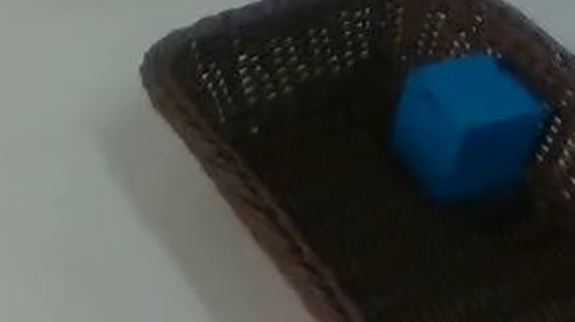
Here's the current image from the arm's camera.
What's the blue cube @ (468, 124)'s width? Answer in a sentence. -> I'd say 3.2 in.
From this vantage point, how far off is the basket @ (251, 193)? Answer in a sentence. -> The basket @ (251, 193) sits about 21.3 in away.
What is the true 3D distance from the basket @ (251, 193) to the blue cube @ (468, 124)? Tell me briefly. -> Just about 4.4 in.
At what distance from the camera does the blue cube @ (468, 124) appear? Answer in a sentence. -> The blue cube @ (468, 124) sits about 22.6 in away.
